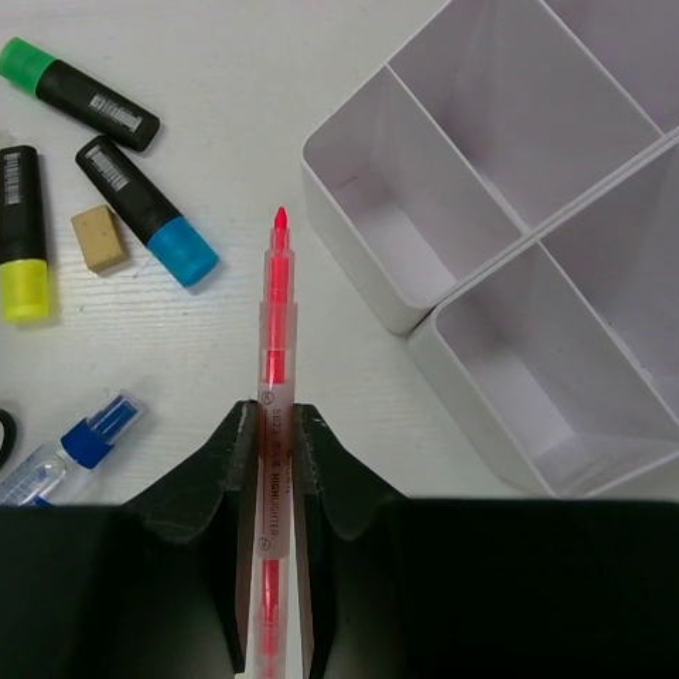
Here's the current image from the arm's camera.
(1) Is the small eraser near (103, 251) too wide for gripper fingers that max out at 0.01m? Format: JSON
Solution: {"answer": true}
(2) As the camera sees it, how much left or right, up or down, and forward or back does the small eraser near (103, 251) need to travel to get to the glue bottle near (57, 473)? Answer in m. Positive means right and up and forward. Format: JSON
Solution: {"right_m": -0.014, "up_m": -0.115, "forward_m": -0.032}
